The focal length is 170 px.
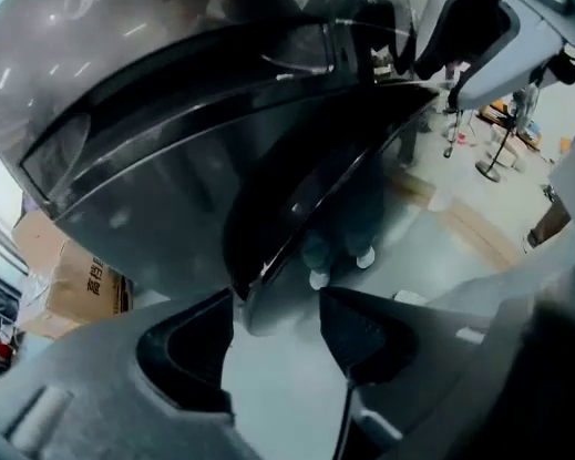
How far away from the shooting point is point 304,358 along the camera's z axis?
578 millimetres

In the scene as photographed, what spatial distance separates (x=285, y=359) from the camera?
581 millimetres

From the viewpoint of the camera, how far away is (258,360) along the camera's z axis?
1.910ft

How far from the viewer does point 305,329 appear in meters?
0.642

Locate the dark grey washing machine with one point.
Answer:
[145,73]

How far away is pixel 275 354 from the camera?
59.5cm

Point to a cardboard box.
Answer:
[79,284]

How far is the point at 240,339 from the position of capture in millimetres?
635
